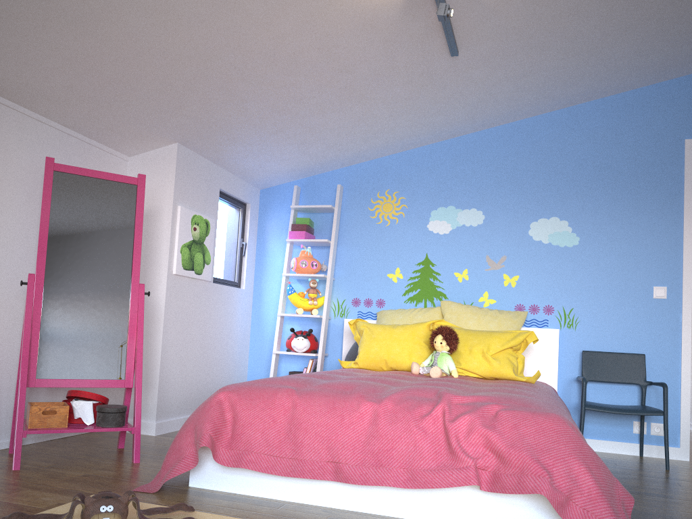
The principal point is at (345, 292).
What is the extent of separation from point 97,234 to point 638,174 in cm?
348

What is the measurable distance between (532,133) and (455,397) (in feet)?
8.78

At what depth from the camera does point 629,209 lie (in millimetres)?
4105

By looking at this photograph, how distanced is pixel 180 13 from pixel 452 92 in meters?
1.81

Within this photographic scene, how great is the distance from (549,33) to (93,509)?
312cm

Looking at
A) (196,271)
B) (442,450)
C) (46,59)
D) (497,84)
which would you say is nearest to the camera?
(442,450)

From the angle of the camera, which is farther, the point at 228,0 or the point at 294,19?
the point at 294,19

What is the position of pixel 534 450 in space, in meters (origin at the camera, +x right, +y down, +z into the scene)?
(0.66, 0.55, 2.08)

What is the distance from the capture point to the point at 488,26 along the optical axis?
3055 mm

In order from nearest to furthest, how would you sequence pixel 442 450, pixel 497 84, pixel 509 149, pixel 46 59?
pixel 442 450, pixel 46 59, pixel 497 84, pixel 509 149

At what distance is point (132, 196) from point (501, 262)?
2.55 meters

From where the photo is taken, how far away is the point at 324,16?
2749 mm

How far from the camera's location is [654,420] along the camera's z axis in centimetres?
395

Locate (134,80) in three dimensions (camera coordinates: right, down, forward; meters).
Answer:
(-1.07, -1.07, 3.02)

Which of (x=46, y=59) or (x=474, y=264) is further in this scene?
(x=474, y=264)

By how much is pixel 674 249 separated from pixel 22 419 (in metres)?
3.97

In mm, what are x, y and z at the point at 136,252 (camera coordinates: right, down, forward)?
(-1109, -211, 3162)

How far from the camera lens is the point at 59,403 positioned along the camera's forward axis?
2.95m

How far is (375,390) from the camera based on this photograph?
2593 millimetres

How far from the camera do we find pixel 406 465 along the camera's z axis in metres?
2.21

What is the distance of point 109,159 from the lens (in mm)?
3754

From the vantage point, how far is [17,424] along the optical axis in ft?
8.87

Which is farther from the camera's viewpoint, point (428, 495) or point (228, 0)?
point (228, 0)
